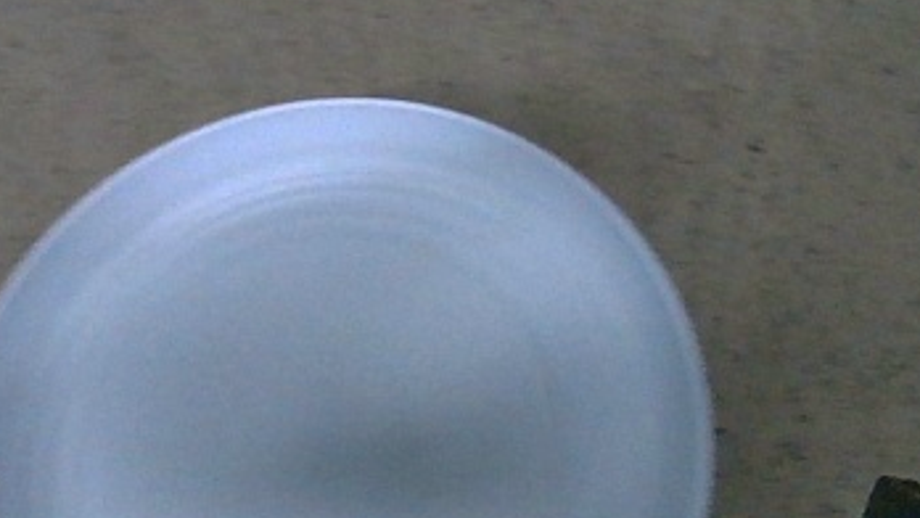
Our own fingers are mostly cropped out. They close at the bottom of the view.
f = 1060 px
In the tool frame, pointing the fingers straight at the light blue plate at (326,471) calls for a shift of 8 millimeters left and 135 millimeters down.
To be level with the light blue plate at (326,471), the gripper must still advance 161 millimeters.
